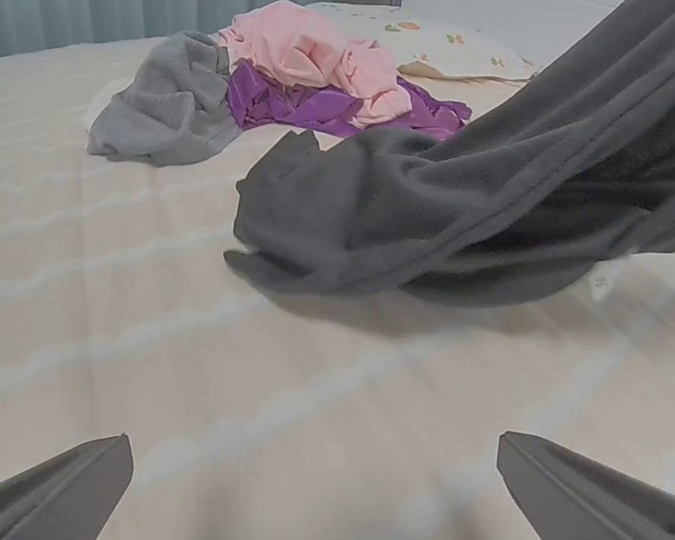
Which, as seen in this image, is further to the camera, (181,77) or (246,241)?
(181,77)

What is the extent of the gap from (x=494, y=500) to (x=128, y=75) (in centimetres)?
79.5

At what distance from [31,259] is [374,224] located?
242 mm

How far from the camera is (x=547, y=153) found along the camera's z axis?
6.02 inches

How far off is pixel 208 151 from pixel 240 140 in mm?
60

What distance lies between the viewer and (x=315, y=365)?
0.214 metres

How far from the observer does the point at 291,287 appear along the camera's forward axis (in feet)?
0.779

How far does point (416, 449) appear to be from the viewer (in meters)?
0.182

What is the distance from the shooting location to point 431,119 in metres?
0.472

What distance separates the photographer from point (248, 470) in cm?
16.4

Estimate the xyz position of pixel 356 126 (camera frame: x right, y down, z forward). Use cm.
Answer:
(2.5, -17.5, 47.3)

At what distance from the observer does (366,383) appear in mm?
208

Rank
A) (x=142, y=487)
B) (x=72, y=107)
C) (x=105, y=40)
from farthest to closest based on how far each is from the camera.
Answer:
(x=105, y=40)
(x=72, y=107)
(x=142, y=487)

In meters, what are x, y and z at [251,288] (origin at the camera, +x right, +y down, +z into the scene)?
(-0.055, 0.012, 0.253)

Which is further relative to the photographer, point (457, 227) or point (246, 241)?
point (246, 241)

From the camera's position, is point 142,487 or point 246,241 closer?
point 142,487

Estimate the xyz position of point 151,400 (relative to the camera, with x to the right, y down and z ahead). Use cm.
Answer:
(-9.2, 6.6, 18.2)

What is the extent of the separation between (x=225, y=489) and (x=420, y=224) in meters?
0.156

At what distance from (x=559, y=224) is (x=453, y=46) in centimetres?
78.6

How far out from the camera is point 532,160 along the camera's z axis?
160mm

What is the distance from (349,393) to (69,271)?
0.660 feet

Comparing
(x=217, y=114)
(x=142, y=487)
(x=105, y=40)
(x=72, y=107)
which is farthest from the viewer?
(x=105, y=40)

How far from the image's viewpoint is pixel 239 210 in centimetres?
29.1
